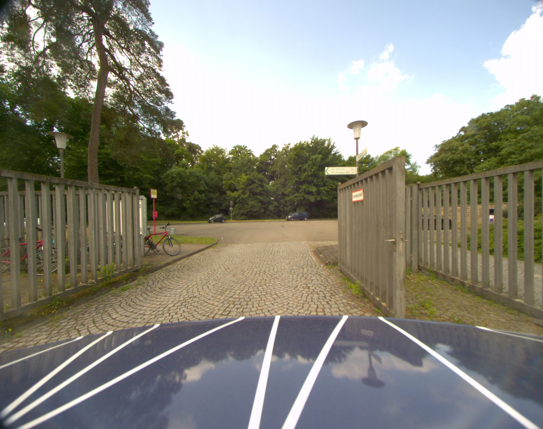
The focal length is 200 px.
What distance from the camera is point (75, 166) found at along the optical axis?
27.4 m

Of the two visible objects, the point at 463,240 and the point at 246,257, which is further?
the point at 246,257

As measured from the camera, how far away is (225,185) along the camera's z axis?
45.0 meters

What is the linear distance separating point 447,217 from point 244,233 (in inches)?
593

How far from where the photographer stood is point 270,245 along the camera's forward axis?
11.0 meters

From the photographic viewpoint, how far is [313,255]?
763 cm

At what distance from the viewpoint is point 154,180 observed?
1542 inches

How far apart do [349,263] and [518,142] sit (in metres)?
37.3

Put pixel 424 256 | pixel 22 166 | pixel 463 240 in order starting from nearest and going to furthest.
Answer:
1. pixel 463 240
2. pixel 424 256
3. pixel 22 166

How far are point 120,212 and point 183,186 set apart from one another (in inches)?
1808

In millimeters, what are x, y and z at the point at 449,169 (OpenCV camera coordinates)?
(34929, -8841, 38121)

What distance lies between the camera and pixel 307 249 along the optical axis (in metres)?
9.37

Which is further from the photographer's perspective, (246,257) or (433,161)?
(433,161)

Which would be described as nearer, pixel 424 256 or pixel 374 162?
pixel 424 256

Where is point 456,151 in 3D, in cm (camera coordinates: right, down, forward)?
(3280, -1110, 3445)

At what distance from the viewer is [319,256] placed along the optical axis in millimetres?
7070

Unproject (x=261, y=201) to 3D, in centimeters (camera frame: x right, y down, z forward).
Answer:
(-231, -303, 4791)

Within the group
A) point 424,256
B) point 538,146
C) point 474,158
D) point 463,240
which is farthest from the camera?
point 474,158

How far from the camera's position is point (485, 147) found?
33.8m

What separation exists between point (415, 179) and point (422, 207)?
213 ft

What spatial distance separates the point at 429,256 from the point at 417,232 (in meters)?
0.60

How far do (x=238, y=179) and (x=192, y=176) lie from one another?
34.3ft

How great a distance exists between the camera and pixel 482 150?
35.8m
